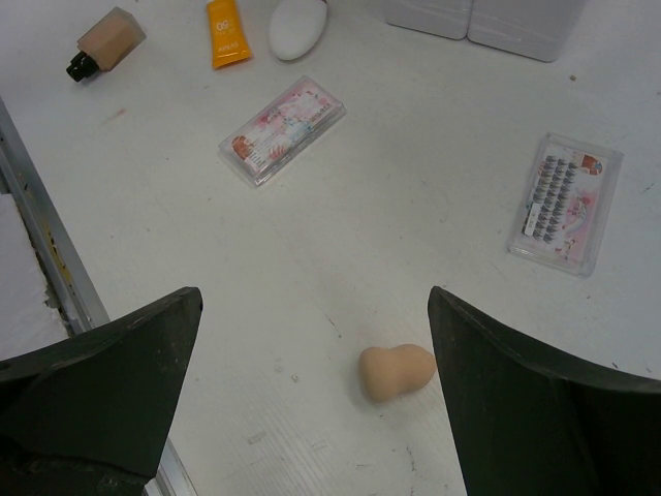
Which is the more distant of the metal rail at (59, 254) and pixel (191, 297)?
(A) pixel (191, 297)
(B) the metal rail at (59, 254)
(B) the metal rail at (59, 254)
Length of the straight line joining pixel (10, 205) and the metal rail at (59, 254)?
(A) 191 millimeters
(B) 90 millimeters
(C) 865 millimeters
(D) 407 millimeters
(B) 90 millimeters
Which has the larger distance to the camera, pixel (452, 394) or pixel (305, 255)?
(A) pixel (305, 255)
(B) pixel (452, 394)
(A) pixel (305, 255)
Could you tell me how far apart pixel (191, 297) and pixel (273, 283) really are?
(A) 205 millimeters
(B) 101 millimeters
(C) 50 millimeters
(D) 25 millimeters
(A) 205 millimeters
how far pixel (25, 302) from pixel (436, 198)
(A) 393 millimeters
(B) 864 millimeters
(A) 393 millimeters
